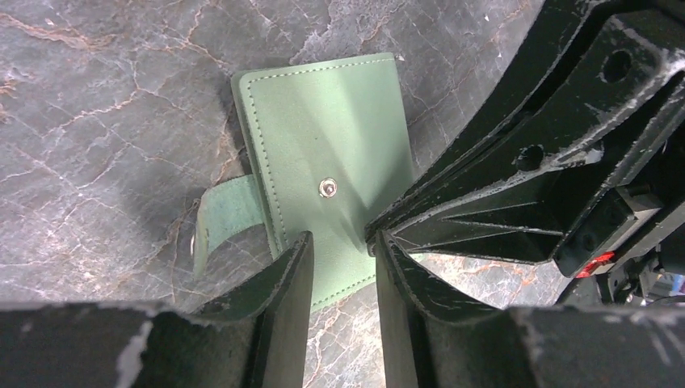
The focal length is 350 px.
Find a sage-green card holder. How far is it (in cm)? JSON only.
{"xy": [321, 111], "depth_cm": 15.0}
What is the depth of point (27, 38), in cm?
11.0
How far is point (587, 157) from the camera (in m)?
0.106
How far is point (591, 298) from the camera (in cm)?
30.3
